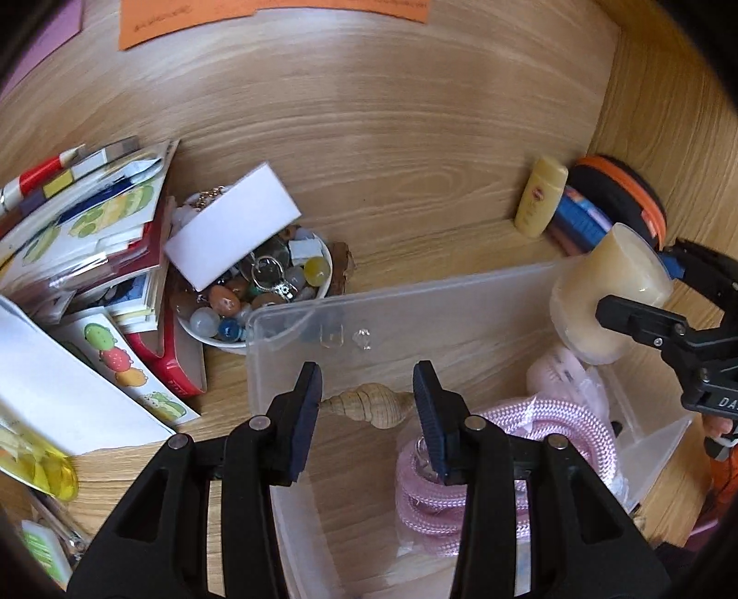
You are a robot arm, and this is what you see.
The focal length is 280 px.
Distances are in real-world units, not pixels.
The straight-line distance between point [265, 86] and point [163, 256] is 12.1 centimetres.
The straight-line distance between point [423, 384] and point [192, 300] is 13.1 centimetres.
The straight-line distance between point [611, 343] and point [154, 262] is 23.4 centimetres.
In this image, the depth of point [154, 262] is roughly 9.2 centimetres.
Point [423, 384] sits 10.1 centimetres from the camera.
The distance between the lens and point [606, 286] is 10.6 centimetres.
